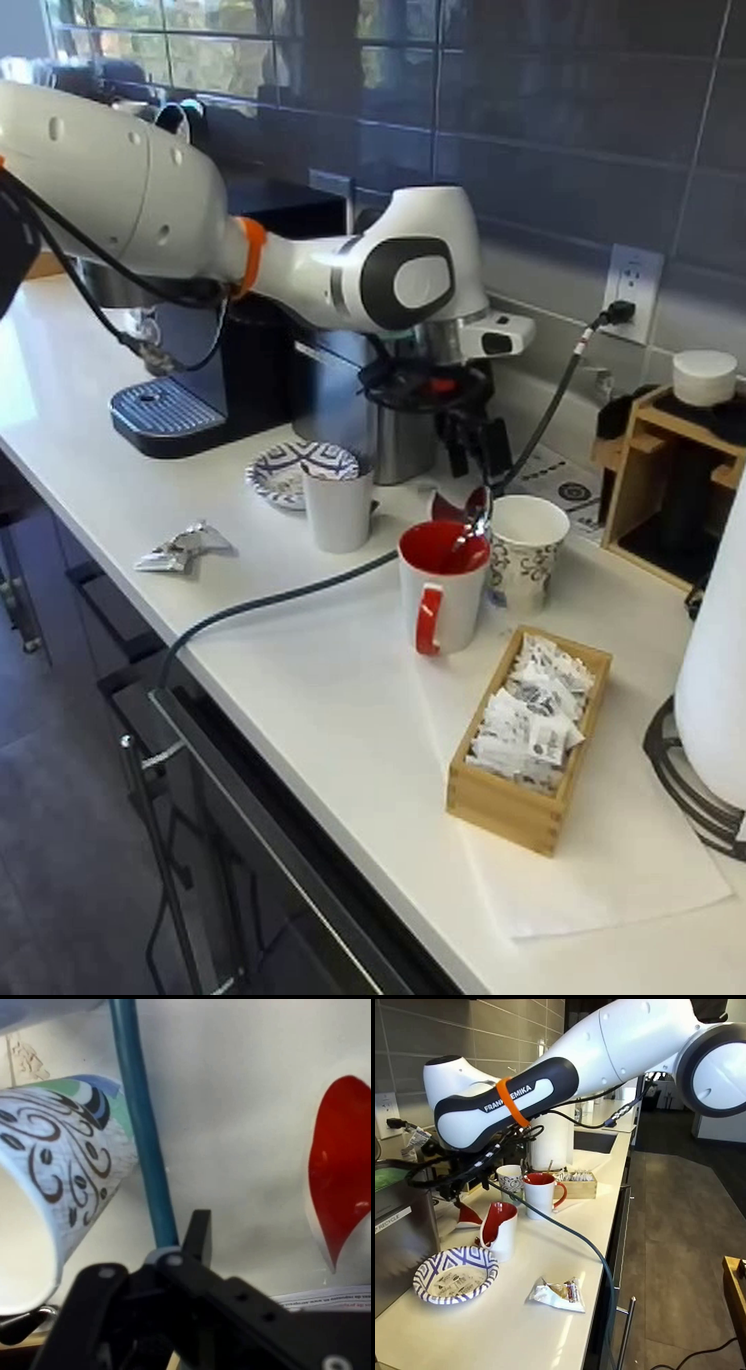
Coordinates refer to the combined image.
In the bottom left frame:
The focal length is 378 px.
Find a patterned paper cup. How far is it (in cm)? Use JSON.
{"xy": [26, 1148], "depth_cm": 12.9}
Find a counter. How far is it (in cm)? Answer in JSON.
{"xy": [238, 1127], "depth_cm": 22.1}
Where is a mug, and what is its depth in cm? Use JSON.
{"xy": [60, 1147], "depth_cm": 14.4}
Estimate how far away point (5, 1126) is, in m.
0.129
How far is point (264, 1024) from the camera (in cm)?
19.1
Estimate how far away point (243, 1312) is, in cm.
8.6
